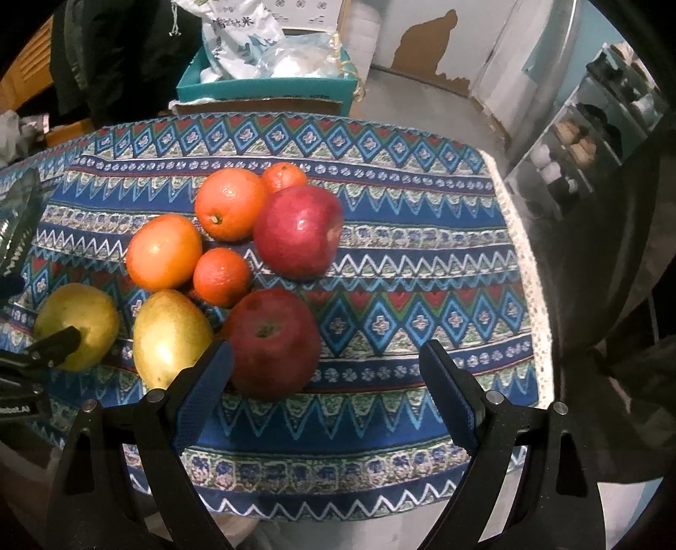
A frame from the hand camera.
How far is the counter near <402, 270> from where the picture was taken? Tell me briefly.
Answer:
Roughly 23.3 centimeters from the viewpoint.
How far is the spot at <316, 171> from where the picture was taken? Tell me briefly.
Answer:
Roughly 26.5 centimeters from the viewpoint.
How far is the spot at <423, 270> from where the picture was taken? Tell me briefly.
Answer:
Roughly 23.6 centimeters from the viewpoint.
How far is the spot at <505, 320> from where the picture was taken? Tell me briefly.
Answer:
Roughly 21.1 centimeters from the viewpoint.
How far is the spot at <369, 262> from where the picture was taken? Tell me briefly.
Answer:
Roughly 23.4 centimeters from the viewpoint.
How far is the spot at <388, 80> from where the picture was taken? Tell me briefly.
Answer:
Roughly 114.7 centimeters from the viewpoint.
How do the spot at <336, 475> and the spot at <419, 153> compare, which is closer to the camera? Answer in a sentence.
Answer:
The spot at <336, 475> is nearer.
